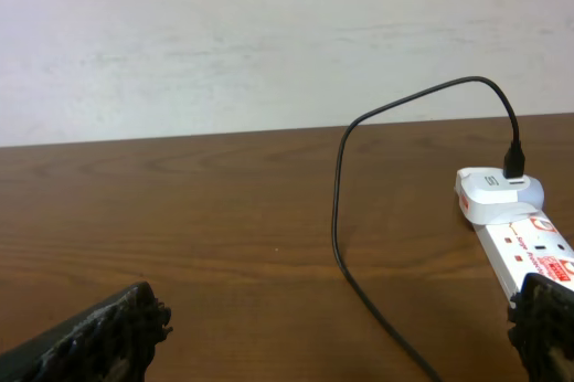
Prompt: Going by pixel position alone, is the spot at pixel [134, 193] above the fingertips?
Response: yes

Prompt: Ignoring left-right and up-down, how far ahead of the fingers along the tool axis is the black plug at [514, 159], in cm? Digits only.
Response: 23

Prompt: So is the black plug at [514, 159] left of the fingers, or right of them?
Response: right

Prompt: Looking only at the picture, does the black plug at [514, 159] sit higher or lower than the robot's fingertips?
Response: higher

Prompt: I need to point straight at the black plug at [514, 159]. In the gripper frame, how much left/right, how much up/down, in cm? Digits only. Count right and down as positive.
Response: 17, 5

